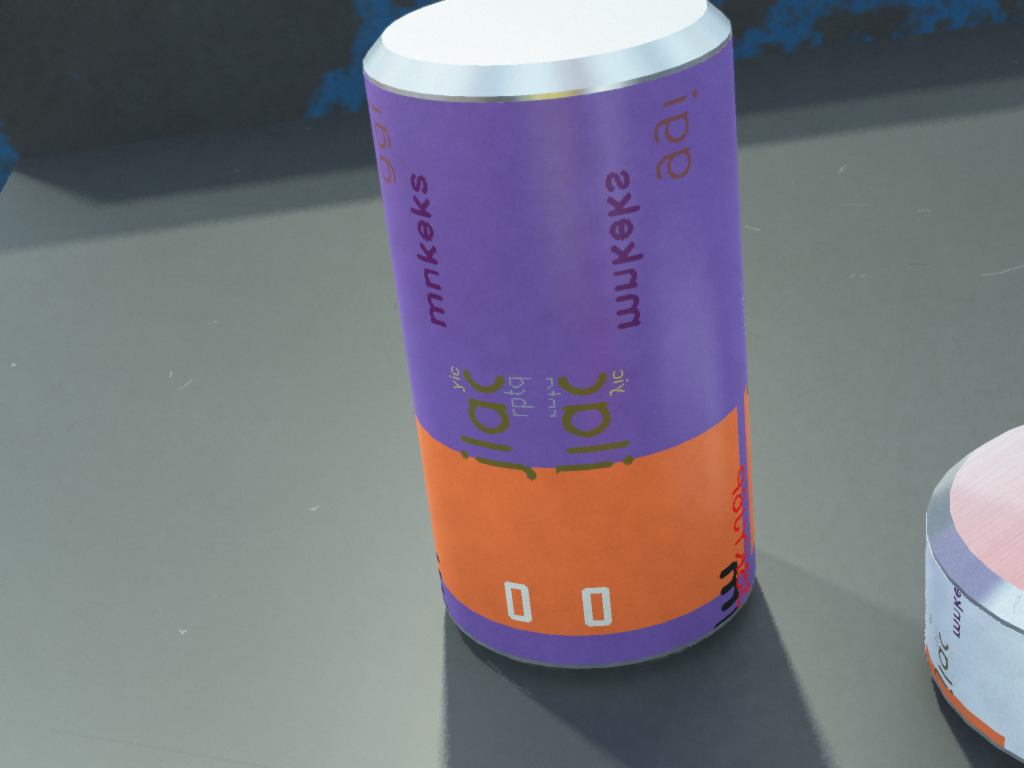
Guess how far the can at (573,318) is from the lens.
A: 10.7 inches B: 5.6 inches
A
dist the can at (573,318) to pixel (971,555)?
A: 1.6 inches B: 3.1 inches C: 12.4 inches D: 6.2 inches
B
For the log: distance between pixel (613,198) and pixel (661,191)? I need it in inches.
0.4 inches
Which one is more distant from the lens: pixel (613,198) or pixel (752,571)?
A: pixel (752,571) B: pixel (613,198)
A
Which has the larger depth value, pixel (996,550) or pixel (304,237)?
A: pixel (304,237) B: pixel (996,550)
A
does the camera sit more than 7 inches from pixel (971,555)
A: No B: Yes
B
